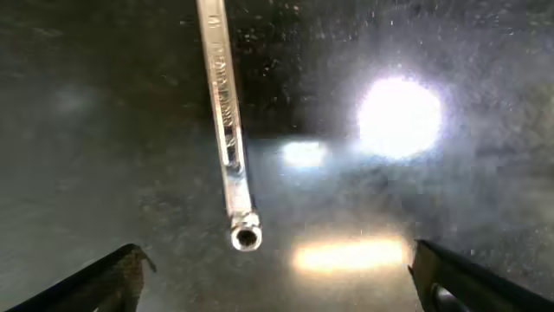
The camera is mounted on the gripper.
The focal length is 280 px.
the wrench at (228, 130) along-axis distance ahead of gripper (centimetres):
8
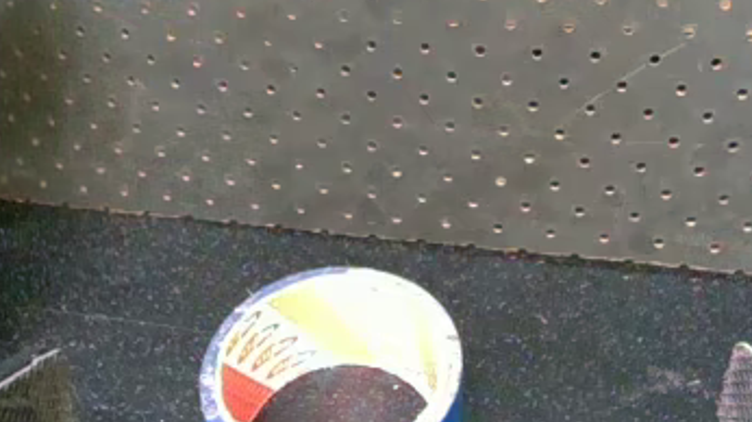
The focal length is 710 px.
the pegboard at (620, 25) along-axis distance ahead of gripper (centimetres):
23
